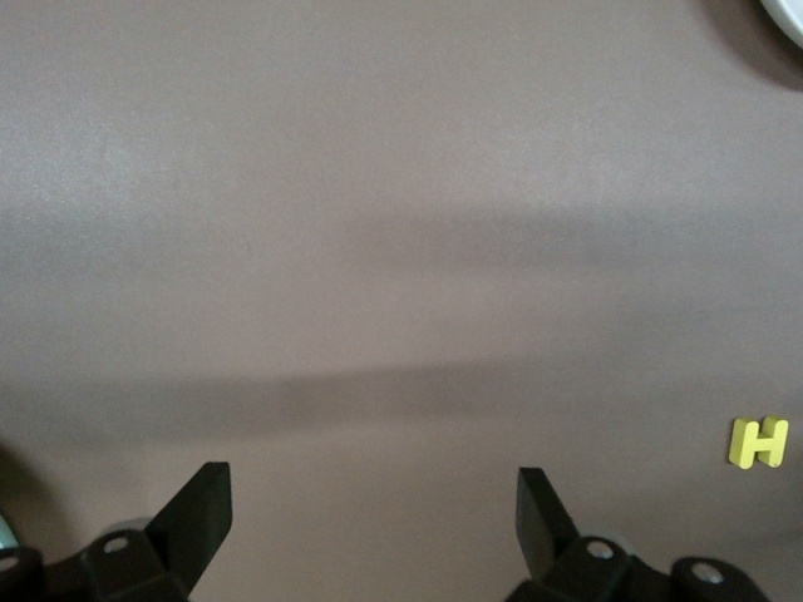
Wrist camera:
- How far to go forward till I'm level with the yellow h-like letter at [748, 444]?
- 12.9 centimetres along the approach axis.
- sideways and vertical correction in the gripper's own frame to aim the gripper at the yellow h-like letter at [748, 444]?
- In the gripper's own frame, pointing the fingers straight at the yellow h-like letter at [748, 444] calls for a shift of 22.0 centimetres to the right and 3.4 centimetres down.
